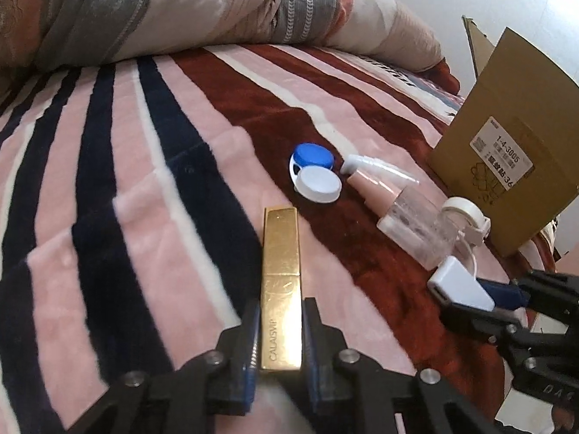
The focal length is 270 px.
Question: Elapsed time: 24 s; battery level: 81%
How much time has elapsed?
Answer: The elapsed time is 24 s.

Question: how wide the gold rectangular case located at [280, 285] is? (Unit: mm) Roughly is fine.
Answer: 18

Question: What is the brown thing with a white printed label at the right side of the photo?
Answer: It is a cardboard box.

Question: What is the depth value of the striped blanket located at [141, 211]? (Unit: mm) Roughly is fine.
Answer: 143

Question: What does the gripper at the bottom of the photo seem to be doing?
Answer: It seems to be picking up or placing a slim, shiny item on the bed.

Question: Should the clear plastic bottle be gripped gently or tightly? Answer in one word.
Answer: Gently

